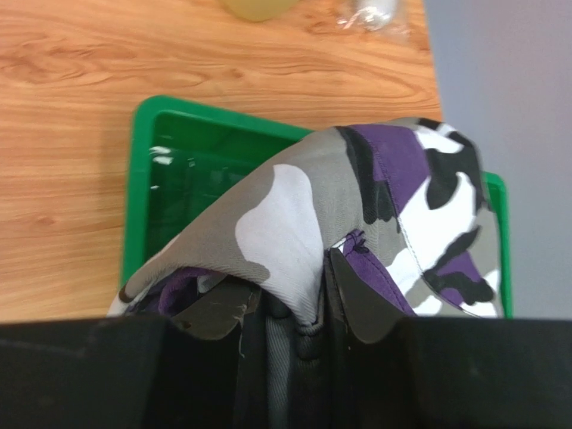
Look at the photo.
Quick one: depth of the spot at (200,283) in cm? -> 10.9 cm.
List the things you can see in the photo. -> There's a patterned cloth held by a dark gripper, a green tray, a wood-grain surface, and two partly visible pale items at the top edge.
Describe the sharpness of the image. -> The image is a little soft, with fine details slightly blurred.
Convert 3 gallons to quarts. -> 3 gallons is 12 quarts.
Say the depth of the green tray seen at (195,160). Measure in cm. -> 29.7 cm.
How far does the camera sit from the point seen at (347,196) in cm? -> 15.1 cm.
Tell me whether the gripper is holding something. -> Yes, it's pinching some fabric between its jaws.
